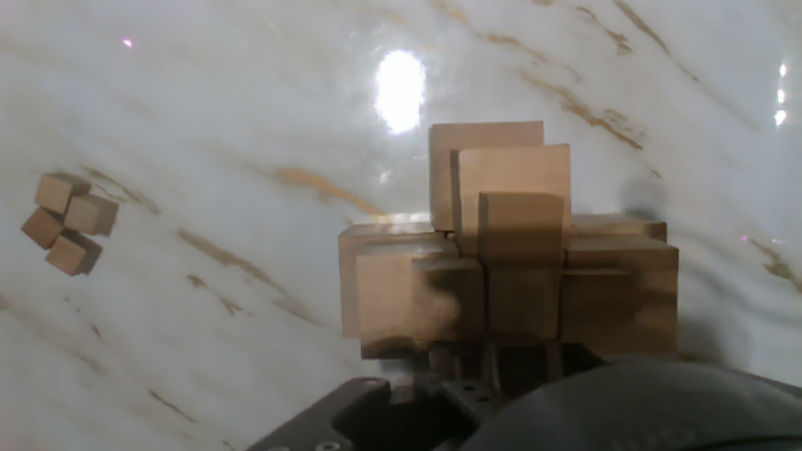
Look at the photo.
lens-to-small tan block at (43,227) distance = 0.351 m
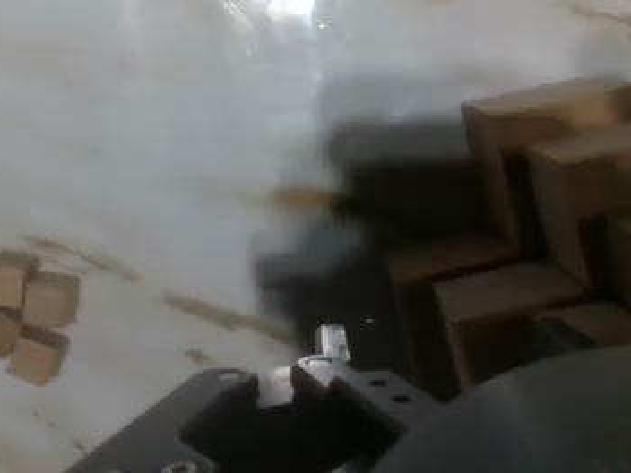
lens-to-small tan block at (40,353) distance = 0.385 m
